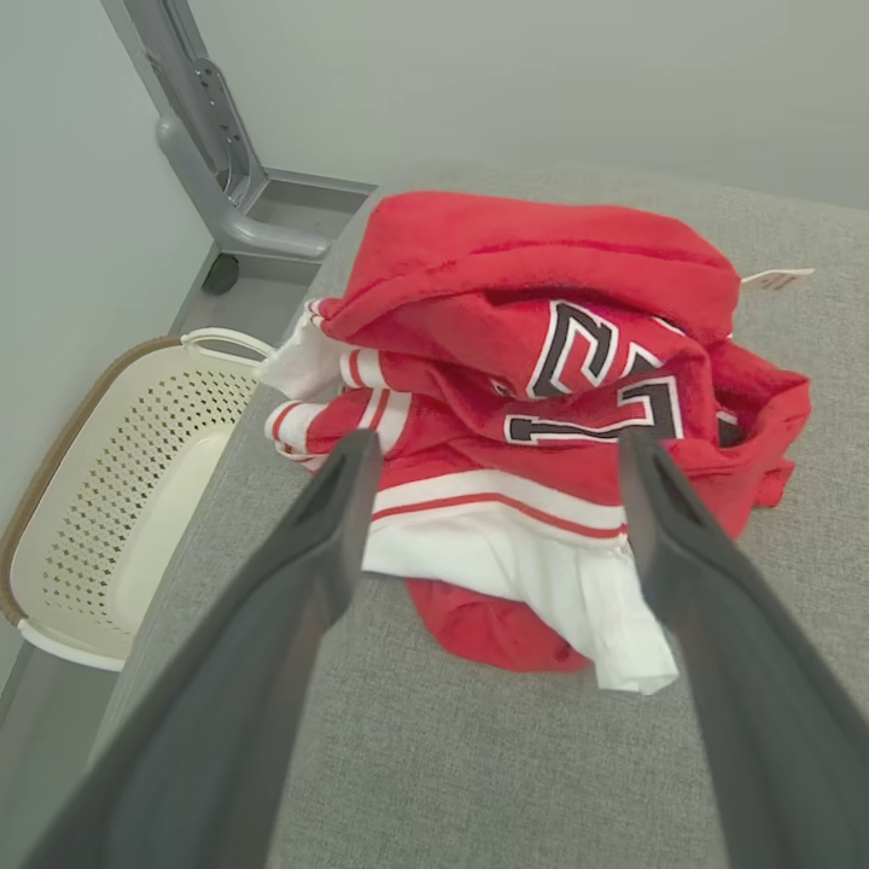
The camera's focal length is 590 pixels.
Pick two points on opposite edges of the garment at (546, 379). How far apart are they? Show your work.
Physical span ~ 15.4 cm
Edge pixels: (446, 582), (631, 209)
Span in the image = sqrt((631 - 446)**2 + (582 - 209)**2) = 416 px
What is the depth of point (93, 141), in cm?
55.5
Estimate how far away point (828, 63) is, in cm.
55.5
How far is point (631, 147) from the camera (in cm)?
68.2
